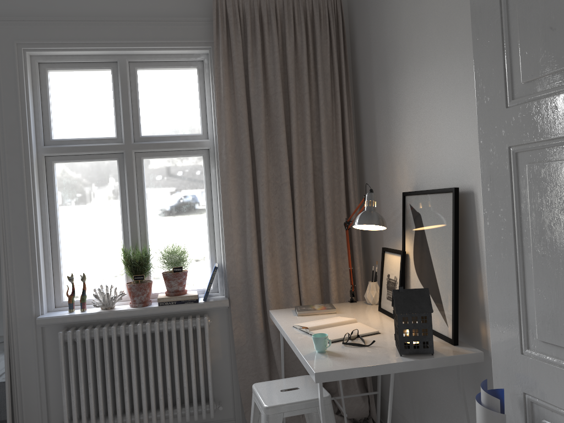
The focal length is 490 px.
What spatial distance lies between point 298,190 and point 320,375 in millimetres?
1439

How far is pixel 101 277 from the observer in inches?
118

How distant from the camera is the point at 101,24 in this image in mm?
2870

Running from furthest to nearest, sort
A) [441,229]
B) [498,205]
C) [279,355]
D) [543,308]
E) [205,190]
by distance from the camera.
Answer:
[205,190]
[279,355]
[441,229]
[498,205]
[543,308]

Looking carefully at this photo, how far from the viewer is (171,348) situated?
2.95 metres

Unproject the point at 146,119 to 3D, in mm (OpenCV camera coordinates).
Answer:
(-848, -562, 3050)

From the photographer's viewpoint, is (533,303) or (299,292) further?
(299,292)

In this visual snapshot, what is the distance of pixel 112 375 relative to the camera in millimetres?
2850

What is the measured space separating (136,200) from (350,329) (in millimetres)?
1564

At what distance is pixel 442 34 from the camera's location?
2.02m

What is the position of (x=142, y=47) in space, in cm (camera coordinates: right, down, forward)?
(-83, -97, 291)

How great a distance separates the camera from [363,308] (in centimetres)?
266

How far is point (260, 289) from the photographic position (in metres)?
2.91

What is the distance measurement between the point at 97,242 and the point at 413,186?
6.24 feet

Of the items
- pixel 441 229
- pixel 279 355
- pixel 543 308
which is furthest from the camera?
pixel 279 355

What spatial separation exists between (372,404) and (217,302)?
3.64ft

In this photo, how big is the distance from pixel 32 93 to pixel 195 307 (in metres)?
1.59

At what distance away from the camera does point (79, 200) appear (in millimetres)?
2981

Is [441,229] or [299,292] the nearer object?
[441,229]

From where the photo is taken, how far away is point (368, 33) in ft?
9.30

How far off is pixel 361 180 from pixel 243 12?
4.13 feet

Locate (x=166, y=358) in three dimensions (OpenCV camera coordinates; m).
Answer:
(-0.67, 0.86, 2.82)

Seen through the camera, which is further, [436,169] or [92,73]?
[92,73]
